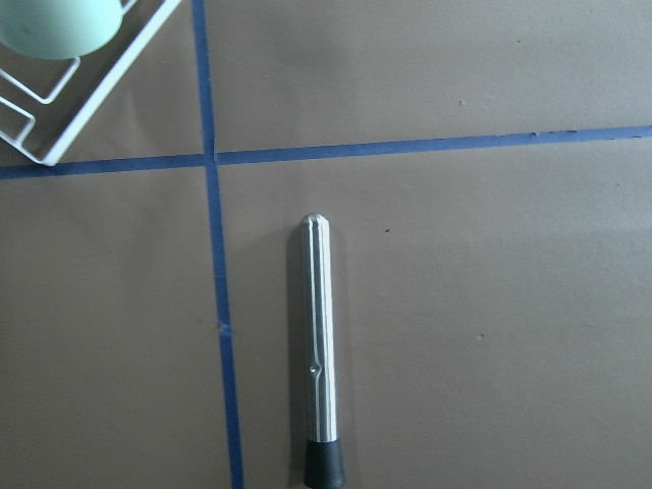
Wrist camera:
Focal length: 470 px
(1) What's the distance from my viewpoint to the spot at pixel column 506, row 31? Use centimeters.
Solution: roughly 39.2 centimeters
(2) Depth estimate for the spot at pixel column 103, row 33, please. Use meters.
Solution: roughly 0.280 meters
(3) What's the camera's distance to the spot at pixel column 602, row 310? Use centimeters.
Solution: roughly 39.6 centimeters
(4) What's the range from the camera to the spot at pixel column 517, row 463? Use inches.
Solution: roughly 15.3 inches
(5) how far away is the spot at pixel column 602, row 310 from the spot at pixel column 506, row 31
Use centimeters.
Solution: roughly 24.6 centimeters
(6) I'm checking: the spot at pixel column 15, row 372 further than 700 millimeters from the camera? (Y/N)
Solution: N
